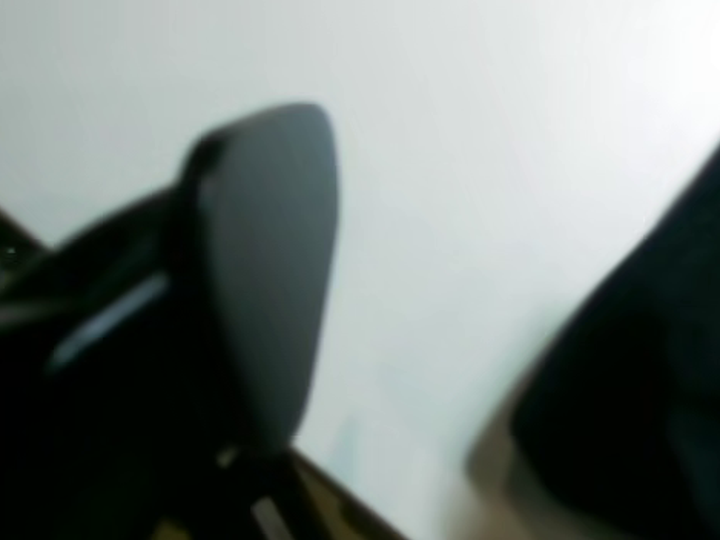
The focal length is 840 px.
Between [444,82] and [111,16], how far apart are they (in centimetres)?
6.8

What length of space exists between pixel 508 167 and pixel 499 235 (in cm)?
1.4

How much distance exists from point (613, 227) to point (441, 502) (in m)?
0.059

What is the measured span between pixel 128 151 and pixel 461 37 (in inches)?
2.67

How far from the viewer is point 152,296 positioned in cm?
7.8

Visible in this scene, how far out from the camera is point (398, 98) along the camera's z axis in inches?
6.54

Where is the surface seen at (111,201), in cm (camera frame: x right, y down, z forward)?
(-4.5, -1.3, 17.2)

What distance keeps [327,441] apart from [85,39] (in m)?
0.094

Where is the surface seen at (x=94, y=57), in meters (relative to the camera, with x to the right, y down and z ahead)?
(-0.051, -0.042, 0.179)

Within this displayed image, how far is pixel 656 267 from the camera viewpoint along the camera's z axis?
5.81 inches

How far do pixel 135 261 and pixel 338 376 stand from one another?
81 millimetres

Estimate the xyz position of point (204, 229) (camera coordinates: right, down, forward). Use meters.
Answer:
(-0.013, -0.004, 0.081)

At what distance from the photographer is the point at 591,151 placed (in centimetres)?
15.6

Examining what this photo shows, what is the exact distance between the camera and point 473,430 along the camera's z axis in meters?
0.150

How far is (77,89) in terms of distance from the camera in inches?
7.02

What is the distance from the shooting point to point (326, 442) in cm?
15.5

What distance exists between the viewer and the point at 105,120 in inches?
6.92

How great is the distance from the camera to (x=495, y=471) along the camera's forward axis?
0.486 feet
